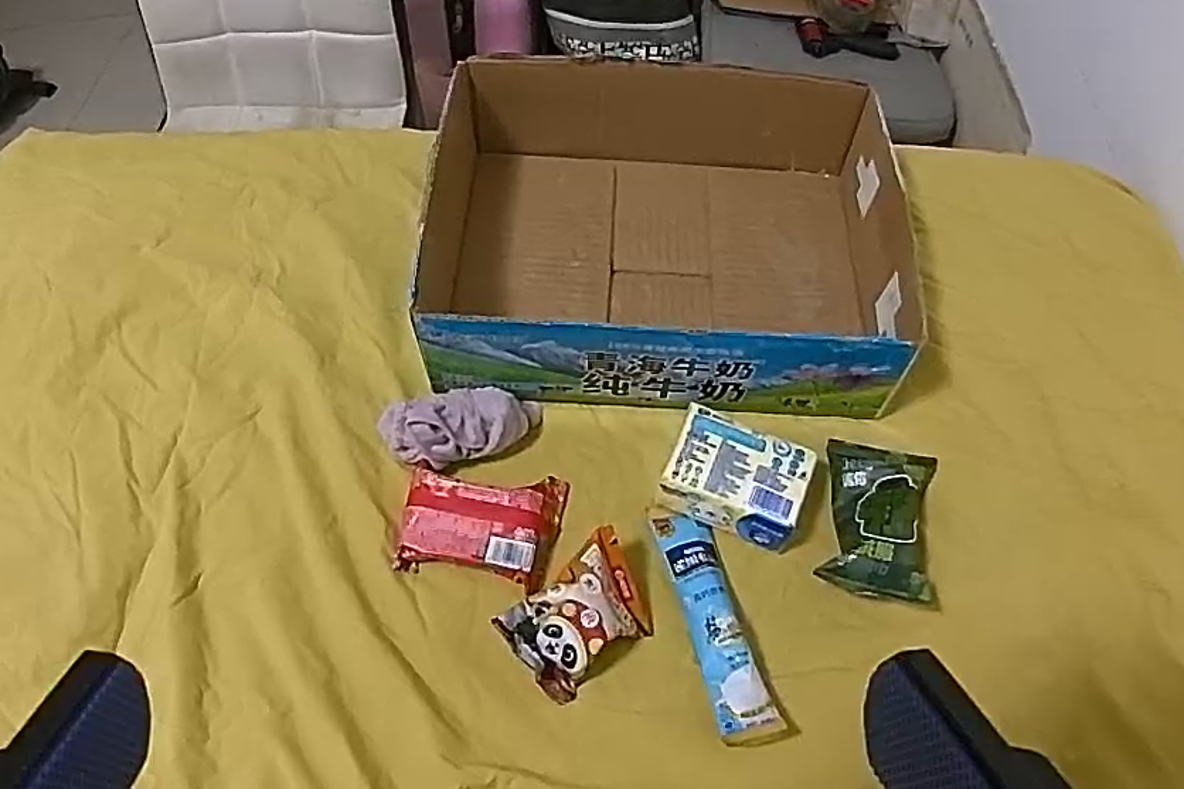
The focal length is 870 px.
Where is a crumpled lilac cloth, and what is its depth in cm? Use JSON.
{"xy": [453, 427], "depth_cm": 55.7}
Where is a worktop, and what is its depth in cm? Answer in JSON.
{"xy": [160, 344], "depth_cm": 64.1}
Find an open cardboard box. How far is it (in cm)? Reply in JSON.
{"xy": [663, 245], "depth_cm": 66.1}
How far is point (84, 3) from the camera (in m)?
2.161
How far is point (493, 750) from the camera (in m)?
0.492
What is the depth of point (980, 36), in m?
1.061
